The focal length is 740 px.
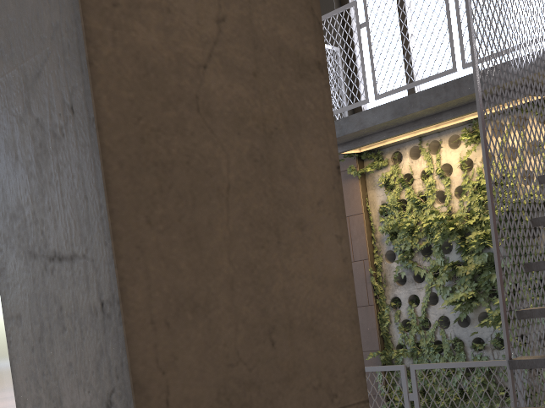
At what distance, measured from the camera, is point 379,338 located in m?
8.00

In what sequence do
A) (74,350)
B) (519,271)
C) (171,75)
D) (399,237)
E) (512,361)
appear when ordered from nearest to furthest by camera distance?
1. (74,350)
2. (171,75)
3. (512,361)
4. (519,271)
5. (399,237)

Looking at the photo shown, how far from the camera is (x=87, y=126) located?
1040 mm

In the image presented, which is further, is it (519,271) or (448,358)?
(448,358)

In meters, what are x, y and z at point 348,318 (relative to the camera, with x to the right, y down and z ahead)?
(0.14, 0.21, 1.34)

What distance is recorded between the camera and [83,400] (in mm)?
1058

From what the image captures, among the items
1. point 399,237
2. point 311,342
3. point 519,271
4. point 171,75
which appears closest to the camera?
point 171,75

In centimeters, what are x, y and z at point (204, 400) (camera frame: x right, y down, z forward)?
(-10, 29, 106)

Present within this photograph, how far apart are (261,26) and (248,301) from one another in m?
0.47

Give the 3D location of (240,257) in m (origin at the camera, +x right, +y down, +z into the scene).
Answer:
(-0.05, 0.08, 1.17)

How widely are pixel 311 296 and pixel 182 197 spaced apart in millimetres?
312

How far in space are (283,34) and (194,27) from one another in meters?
0.21

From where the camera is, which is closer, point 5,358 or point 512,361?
point 512,361

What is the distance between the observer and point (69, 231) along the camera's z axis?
1.07 m

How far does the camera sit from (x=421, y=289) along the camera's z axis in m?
7.79

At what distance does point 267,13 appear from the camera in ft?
4.38

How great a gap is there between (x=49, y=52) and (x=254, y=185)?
0.36 m

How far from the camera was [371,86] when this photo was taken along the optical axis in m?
8.35

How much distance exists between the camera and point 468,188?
294 inches

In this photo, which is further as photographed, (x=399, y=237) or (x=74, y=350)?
(x=399, y=237)

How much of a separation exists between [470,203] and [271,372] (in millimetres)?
6569

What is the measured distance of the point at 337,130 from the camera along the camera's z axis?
7.35 meters

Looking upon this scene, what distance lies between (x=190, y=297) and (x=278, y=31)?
1.69ft
